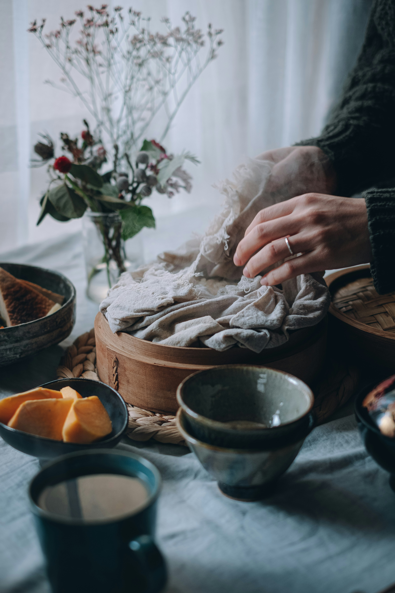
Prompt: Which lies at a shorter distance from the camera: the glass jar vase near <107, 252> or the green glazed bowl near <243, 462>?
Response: The green glazed bowl is closest.

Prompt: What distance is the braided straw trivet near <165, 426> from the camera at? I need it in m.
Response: The depth is 0.60m.

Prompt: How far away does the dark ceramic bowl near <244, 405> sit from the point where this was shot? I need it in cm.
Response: It's about 56cm away.

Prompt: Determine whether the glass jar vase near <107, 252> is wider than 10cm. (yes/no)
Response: no

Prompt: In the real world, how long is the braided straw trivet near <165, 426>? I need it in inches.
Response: I'd guess 12in.

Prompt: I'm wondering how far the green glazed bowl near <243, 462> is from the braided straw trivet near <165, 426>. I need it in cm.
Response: 13cm or so.

